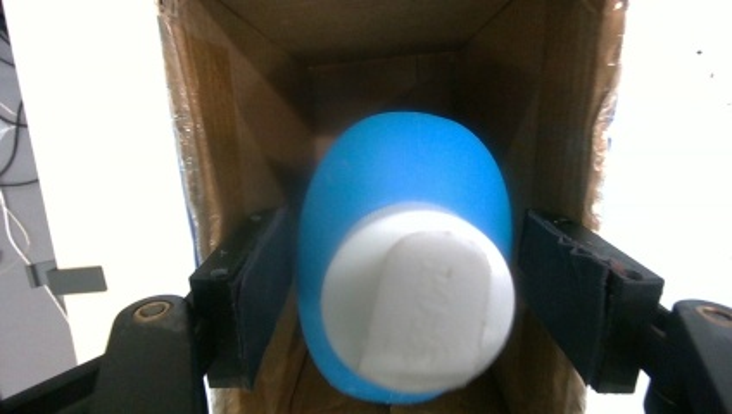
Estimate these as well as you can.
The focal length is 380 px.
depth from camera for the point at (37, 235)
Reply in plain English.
About 312 millimetres.
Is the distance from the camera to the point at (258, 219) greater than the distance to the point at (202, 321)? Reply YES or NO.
YES.
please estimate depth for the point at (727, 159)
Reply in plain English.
241 millimetres from the camera.
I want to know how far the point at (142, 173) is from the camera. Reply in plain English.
The camera is 273 millimetres from the point at (142, 173).
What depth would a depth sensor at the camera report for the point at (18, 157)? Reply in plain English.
Roughly 300 millimetres from the viewpoint.
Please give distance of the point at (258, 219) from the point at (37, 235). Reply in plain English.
Roughly 334 millimetres.
